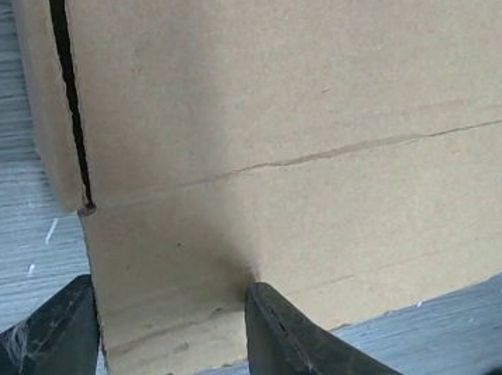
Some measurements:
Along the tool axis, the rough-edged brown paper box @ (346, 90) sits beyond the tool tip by 27 mm.
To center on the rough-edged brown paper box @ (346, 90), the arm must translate right.
